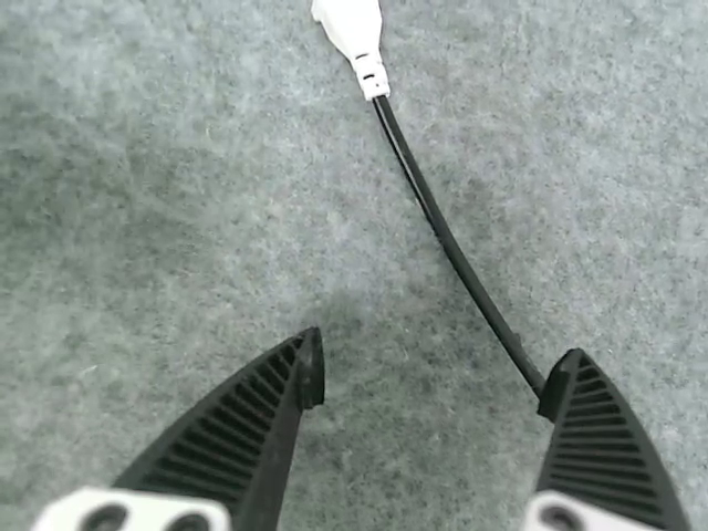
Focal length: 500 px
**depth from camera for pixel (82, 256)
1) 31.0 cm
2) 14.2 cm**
2

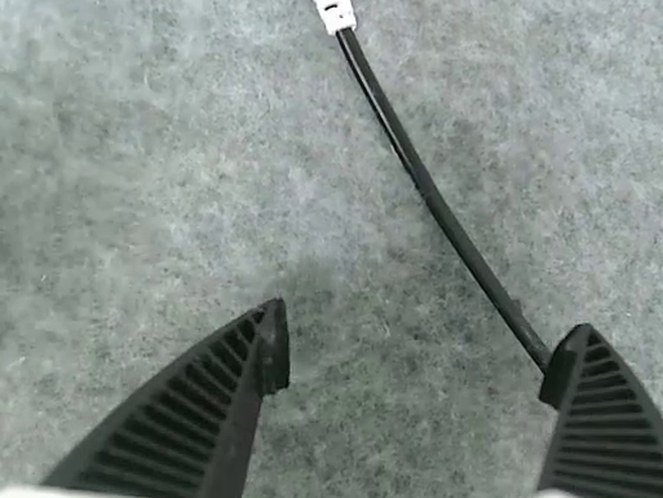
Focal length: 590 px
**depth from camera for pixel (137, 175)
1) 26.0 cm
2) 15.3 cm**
2

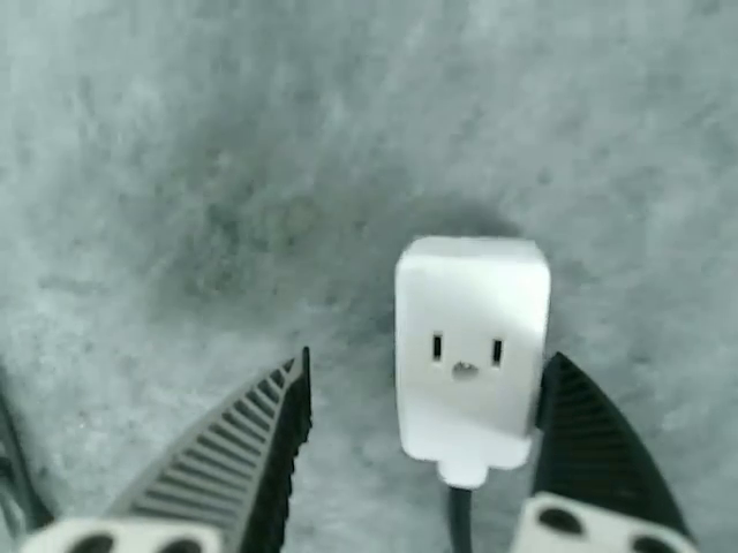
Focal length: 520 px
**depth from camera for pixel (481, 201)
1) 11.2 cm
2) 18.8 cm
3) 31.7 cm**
1

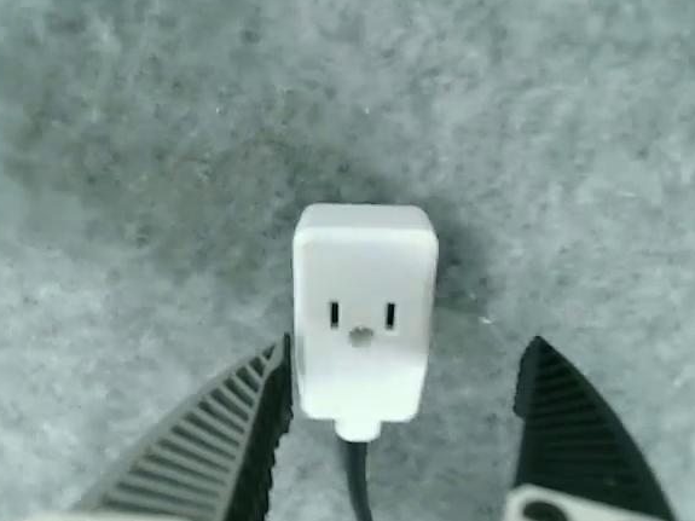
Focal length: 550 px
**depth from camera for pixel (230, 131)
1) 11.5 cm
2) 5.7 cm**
1

